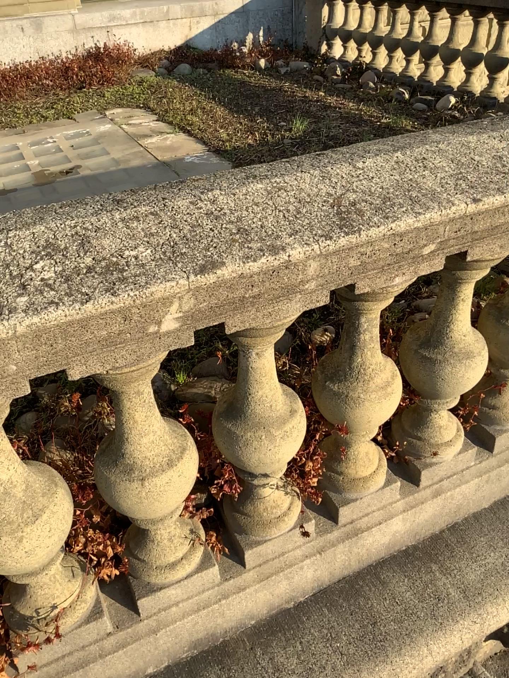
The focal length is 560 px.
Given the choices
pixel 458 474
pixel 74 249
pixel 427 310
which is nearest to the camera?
pixel 74 249

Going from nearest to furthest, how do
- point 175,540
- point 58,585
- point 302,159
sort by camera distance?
1. point 302,159
2. point 58,585
3. point 175,540

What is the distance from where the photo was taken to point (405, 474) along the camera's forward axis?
1469 millimetres

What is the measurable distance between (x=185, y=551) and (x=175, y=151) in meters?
3.08

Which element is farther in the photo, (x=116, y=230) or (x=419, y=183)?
(x=419, y=183)

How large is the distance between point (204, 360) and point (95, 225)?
102cm

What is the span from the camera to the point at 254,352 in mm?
1078

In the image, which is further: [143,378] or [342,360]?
[342,360]

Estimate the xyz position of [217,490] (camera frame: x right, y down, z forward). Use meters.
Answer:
(-0.09, 0.40, 1.41)

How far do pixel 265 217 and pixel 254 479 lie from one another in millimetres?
675

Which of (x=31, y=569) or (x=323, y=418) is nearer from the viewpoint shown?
(x=31, y=569)

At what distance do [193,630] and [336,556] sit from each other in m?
0.39

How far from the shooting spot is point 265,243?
789 millimetres

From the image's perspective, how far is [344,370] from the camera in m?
1.24

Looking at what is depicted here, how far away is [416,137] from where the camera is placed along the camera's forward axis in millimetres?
1082

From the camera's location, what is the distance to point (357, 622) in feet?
4.61

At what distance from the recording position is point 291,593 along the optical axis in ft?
4.62

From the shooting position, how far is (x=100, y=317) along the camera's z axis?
2.35ft

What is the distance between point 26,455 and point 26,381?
0.19m

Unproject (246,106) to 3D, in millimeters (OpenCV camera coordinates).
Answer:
(-56, -1848, 4602)

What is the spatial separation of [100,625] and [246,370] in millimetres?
632

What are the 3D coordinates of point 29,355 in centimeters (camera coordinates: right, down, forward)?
(-29, 3, 74)

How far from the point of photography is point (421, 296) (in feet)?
6.65
